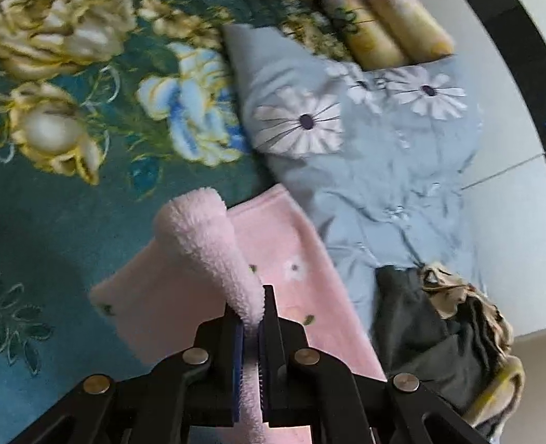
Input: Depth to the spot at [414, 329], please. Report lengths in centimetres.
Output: Somewhere near 45 cm.
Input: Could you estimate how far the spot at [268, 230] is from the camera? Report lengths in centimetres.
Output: That's 38 cm.
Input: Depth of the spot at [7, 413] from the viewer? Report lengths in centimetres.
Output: About 15 cm.
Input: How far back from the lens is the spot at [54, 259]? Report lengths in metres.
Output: That's 0.22 m.
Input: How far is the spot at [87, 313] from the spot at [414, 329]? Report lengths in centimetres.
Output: My estimate is 45 cm.
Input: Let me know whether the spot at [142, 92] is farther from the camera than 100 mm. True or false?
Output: True
